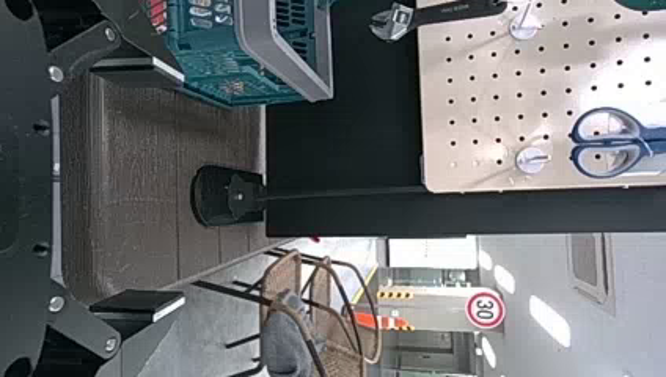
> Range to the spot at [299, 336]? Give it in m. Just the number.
1.32
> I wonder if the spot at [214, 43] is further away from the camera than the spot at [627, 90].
no
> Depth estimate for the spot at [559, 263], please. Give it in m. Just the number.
3.23
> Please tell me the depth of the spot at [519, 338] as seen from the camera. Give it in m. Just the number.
3.65
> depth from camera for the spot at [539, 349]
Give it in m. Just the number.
3.33
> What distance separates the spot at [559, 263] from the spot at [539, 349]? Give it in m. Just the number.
0.89
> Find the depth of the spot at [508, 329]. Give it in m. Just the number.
3.86
